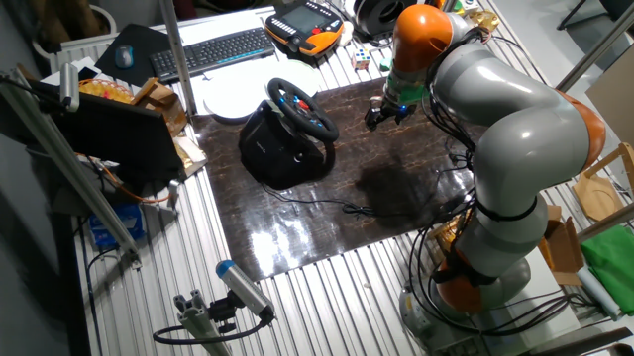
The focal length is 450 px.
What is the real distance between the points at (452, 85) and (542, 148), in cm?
22.7
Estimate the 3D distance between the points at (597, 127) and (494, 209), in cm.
20.6
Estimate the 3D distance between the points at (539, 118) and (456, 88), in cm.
17.3
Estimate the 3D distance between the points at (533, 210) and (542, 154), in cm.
13.6
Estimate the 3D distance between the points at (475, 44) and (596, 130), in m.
0.283
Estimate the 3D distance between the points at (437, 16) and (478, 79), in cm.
21.6
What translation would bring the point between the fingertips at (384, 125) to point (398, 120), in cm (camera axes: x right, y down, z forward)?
4.1, -1.5, 0.0
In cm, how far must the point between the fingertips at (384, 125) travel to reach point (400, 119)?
4.9
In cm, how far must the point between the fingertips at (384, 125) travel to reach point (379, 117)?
7.5
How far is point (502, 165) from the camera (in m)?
0.708
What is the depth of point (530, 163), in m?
0.695
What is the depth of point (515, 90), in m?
0.799
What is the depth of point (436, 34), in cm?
95.0
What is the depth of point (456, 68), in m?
0.856
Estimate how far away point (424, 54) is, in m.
0.981
